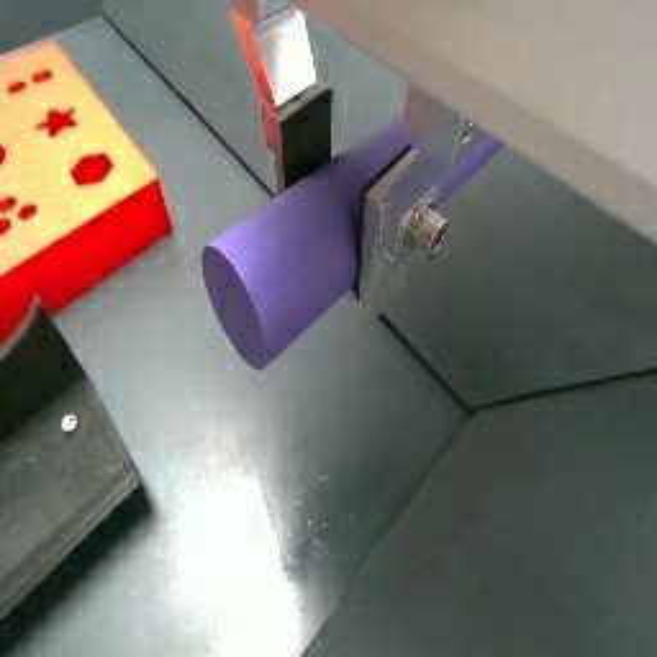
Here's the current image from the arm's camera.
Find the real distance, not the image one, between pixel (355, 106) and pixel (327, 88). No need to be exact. 9 inches
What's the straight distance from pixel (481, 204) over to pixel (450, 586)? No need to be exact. 8 inches
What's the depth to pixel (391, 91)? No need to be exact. 13 inches
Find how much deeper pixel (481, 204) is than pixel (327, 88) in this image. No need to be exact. 6 inches
